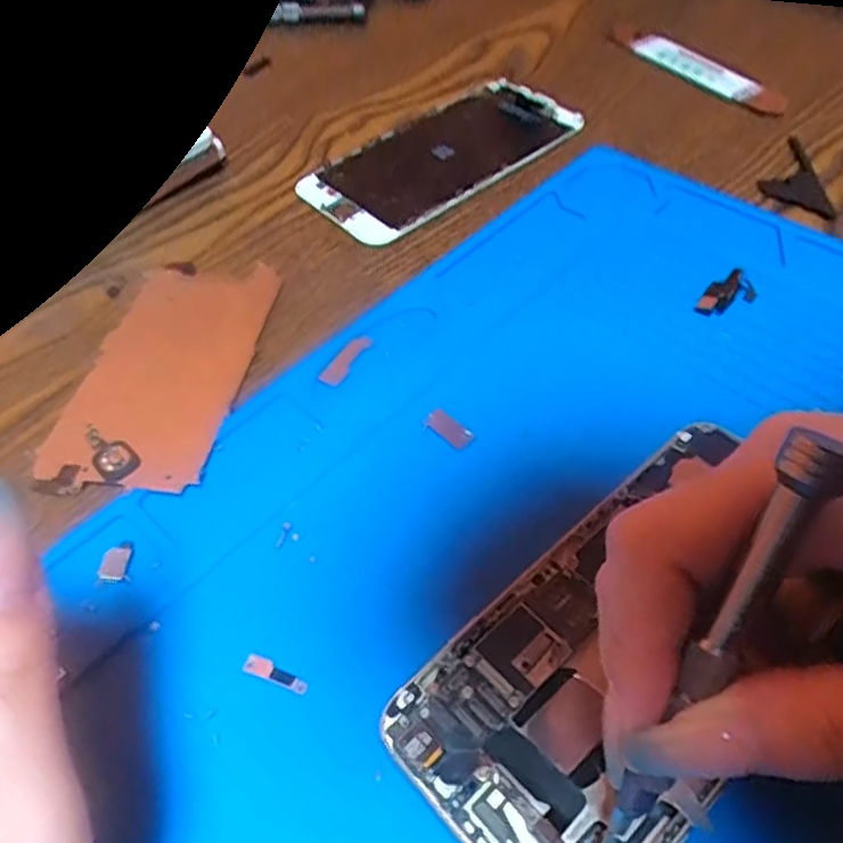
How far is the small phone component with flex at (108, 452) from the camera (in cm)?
23.4
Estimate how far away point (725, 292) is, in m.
0.261
